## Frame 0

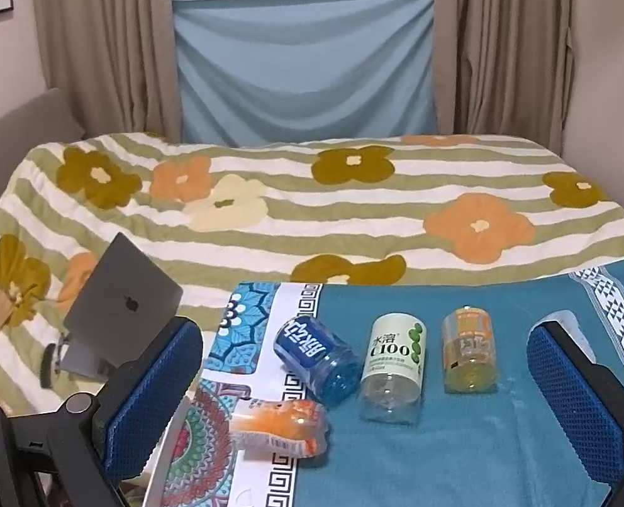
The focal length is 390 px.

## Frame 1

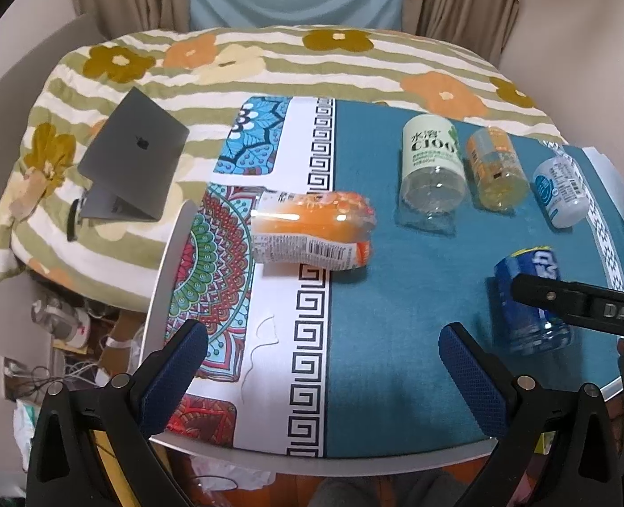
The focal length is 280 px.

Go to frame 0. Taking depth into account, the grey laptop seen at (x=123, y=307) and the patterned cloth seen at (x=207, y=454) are 44 centimeters apart.
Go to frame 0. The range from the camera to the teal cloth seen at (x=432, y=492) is 30 centimeters.
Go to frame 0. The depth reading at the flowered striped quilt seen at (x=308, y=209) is 105 centimeters.
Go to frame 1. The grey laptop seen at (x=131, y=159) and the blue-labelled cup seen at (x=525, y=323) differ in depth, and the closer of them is the blue-labelled cup.
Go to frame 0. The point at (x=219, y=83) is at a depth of 152 centimeters.
